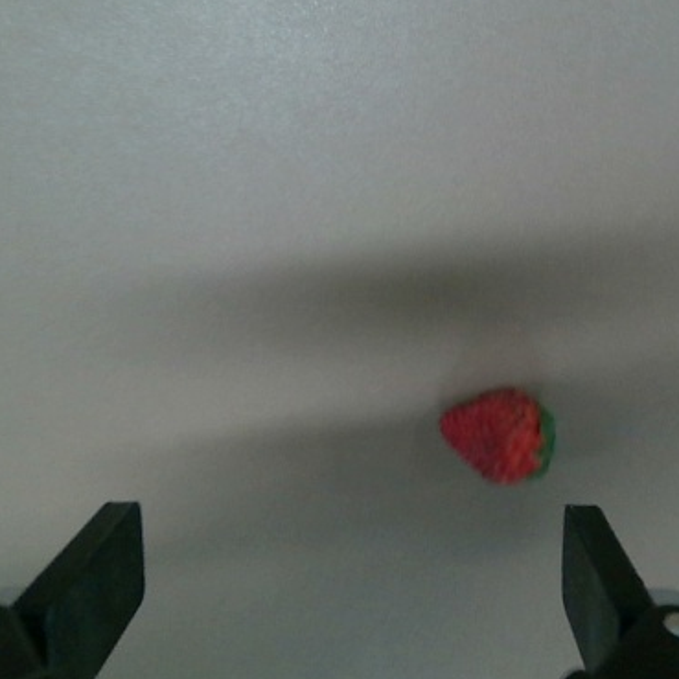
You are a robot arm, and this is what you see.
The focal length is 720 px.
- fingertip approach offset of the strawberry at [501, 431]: 2.8 in
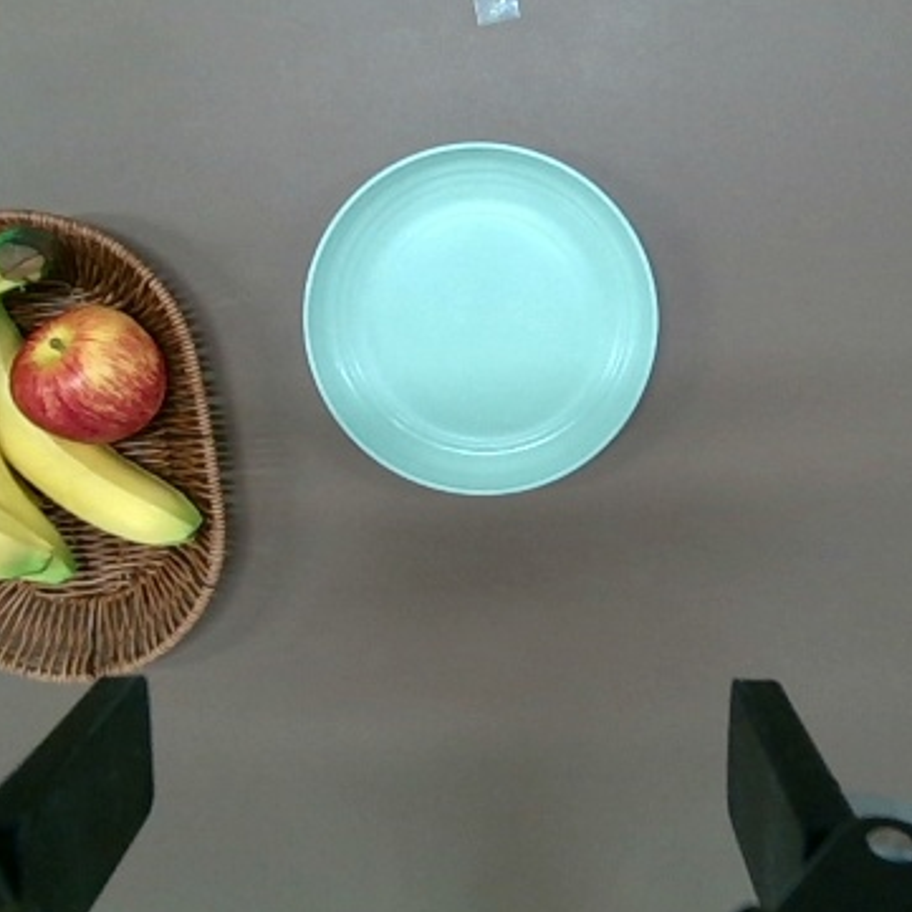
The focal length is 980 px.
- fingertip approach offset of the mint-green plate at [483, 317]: 15.9 in
